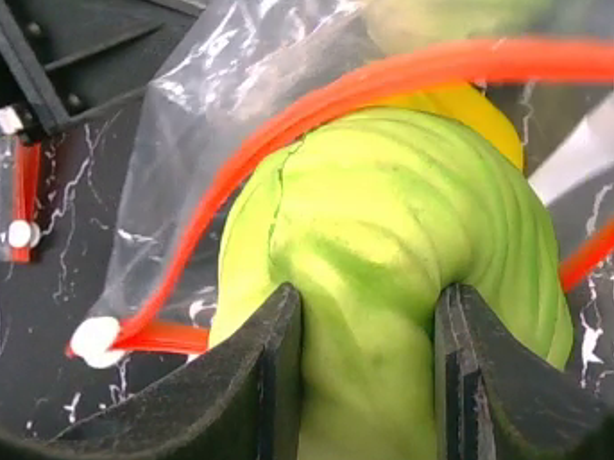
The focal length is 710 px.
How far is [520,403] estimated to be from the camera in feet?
0.260

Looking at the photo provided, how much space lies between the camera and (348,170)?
150 mm

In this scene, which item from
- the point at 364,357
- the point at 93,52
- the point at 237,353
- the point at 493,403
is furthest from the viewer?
the point at 93,52

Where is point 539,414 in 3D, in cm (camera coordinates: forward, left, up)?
(7.5, -2.6, -2.0)

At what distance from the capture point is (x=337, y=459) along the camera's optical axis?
5.59 inches

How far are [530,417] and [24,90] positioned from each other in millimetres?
254

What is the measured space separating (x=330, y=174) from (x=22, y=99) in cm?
18.0

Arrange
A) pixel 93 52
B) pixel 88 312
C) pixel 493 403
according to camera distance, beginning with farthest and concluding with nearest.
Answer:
pixel 88 312
pixel 93 52
pixel 493 403

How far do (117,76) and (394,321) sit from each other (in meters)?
0.199

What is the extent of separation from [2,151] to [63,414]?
16.6 centimetres

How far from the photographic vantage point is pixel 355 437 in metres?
0.139

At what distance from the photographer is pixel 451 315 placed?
0.116 metres

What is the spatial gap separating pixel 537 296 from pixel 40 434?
33.7 centimetres

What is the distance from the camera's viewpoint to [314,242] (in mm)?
142

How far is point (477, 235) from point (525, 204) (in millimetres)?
26

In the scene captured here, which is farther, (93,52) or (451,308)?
(93,52)

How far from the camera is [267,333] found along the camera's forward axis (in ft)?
0.365

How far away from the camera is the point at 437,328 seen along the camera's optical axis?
0.123m

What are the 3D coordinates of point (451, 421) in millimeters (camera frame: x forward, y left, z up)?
(96, -20, -27)

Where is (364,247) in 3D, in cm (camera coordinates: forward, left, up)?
(13.8, -1.1, -0.4)

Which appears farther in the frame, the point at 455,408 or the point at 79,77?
the point at 79,77

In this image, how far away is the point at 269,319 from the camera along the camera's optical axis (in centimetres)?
11.8

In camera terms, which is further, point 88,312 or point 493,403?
point 88,312
